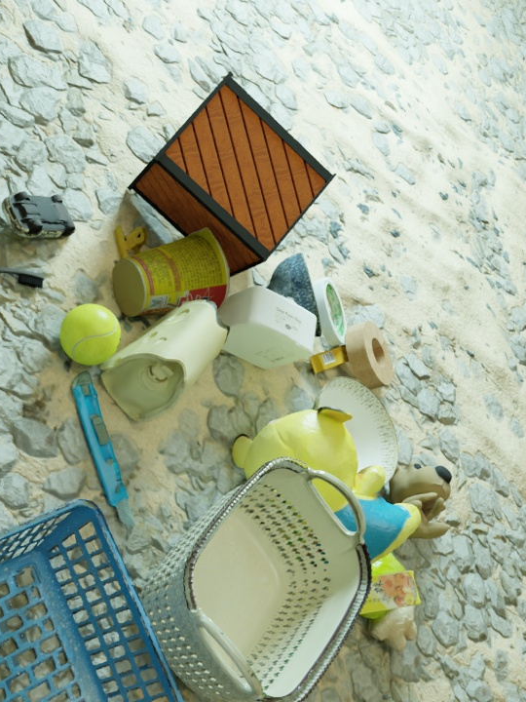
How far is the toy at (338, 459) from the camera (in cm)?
103.1
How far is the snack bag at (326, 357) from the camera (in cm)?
122.4
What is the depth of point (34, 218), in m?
0.974
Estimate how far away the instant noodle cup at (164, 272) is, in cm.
104.3
